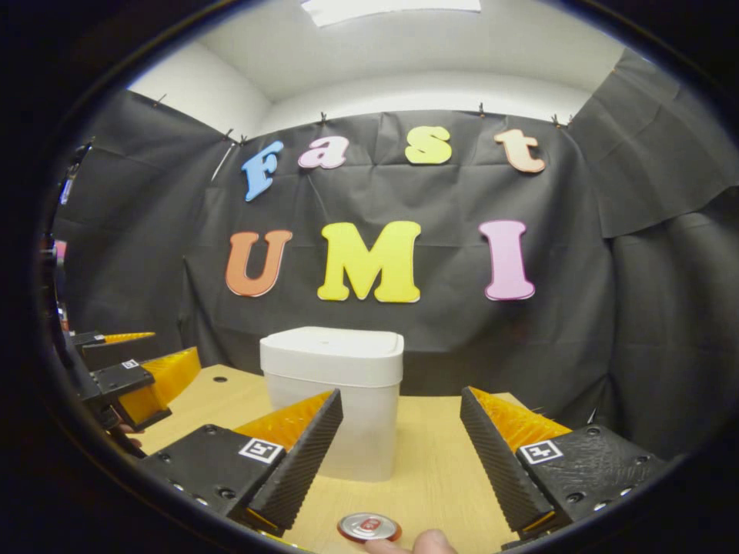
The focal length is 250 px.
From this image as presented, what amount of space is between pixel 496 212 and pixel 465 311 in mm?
396

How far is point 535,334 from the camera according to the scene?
62.8 cm

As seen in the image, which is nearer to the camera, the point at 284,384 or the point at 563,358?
the point at 284,384

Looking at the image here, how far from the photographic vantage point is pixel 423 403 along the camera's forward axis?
64.8cm

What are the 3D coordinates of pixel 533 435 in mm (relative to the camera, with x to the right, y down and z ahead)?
(70, 82, 70)

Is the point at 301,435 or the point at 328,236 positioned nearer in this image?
the point at 301,435

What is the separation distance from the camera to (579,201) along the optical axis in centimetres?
61.8

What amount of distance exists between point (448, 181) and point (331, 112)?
0.868 metres

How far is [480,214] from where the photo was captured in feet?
2.457

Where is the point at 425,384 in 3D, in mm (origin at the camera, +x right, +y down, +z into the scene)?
(170, 393, 708)

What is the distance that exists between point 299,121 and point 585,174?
147.8 cm

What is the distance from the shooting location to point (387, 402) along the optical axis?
0.928 feet

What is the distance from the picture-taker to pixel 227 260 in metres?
0.955

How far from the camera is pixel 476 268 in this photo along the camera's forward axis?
0.710 m

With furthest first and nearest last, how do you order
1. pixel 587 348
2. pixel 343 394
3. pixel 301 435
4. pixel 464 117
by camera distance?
pixel 464 117 → pixel 587 348 → pixel 343 394 → pixel 301 435

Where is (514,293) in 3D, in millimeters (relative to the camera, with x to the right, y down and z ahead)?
(436, 55, 649)

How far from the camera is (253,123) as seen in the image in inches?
48.91

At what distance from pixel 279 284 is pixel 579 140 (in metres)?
1.434

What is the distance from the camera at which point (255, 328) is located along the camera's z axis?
33.81 inches

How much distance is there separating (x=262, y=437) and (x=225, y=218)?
3.869 feet

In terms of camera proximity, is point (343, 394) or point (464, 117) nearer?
point (343, 394)

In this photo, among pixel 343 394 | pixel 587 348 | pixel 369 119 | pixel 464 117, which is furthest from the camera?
pixel 369 119

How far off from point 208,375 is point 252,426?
928mm
